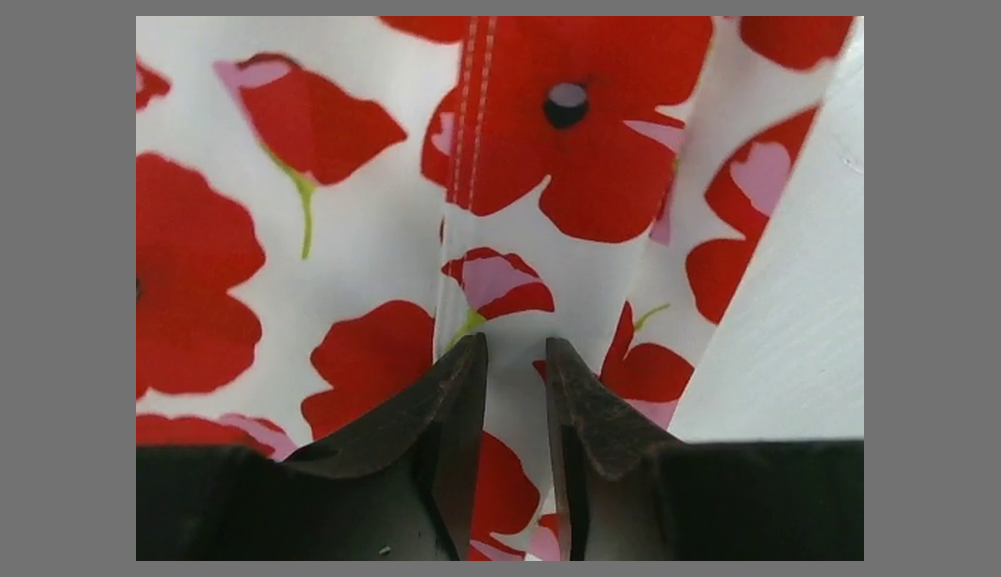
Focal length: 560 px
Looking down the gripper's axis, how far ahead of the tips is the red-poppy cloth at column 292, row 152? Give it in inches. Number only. 1
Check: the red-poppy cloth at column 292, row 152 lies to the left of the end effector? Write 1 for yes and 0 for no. 1
